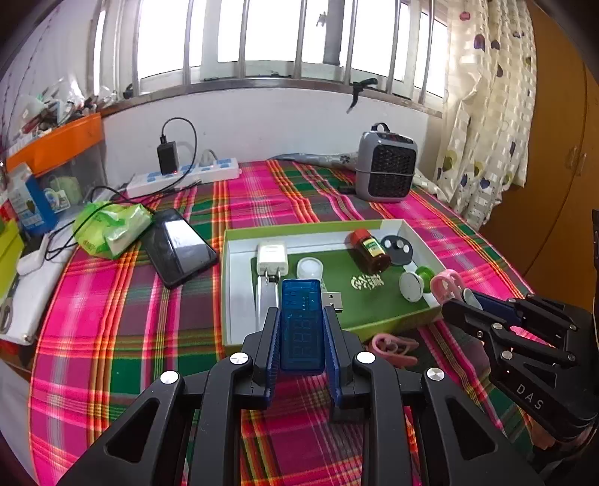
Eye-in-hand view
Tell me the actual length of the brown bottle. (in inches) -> 2.4
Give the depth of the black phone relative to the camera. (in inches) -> 10.1
